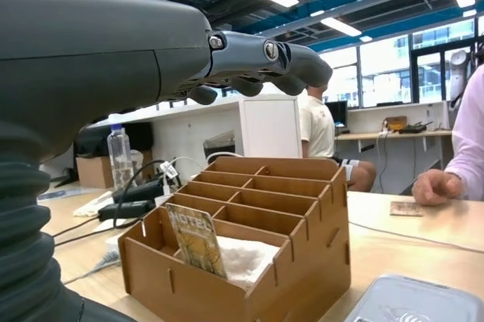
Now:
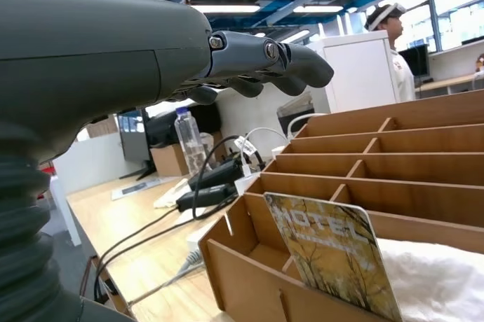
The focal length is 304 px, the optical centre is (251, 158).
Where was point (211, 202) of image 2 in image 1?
[132, 215]
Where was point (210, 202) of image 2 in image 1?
[131, 215]
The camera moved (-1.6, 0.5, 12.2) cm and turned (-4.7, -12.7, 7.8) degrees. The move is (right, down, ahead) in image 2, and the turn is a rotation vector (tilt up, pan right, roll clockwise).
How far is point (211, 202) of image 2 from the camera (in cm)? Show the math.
In image 1: (132, 215)
Lens distortion: small
With the camera's turn undone = (132, 215) rotated by (4.7, 12.7, -7.8) degrees = (212, 197)
Disparity in y = 197 - 202 = -5 px, too small to triangulate
Depth by eye: about 66.0 cm
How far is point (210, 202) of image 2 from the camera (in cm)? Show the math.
In image 1: (131, 215)
Lens distortion: small
With the camera's turn undone = (131, 215) rotated by (4.7, 12.7, -7.8) degrees = (211, 197)
Disparity in y = 197 - 202 = -5 px, too small to triangulate
Depth by eye: about 66.1 cm
